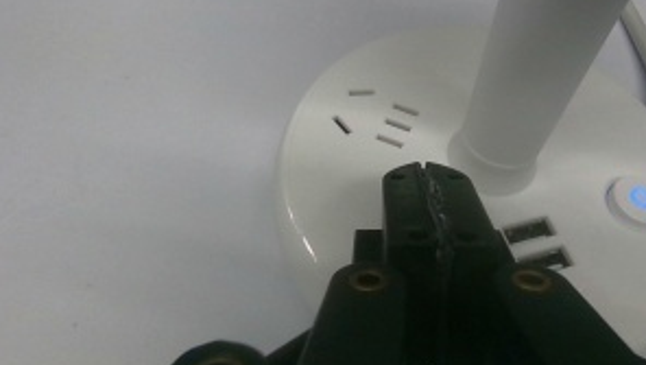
[request] Depth estimate for the button @ 640,199, please. Round it.
[reply] Approximately 12 cm
[request] Which one's further back, pixel 310,12 or pixel 642,151?
[reply] Pixel 310,12
[request] how much behind pixel 601,269 is pixel 84,193
Round it.
[reply] Approximately 5 cm
[request] Pixel 633,64 nearer to the lens than pixel 566,75? Answer yes or no.
[reply] No
